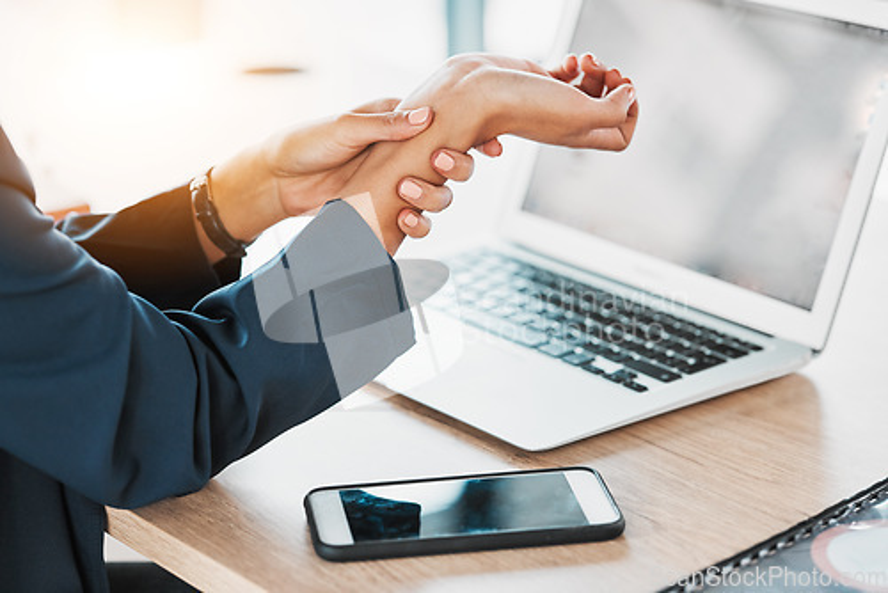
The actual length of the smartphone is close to 14 centimeters.
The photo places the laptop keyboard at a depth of 95 centimeters.
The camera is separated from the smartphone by 73 centimeters.
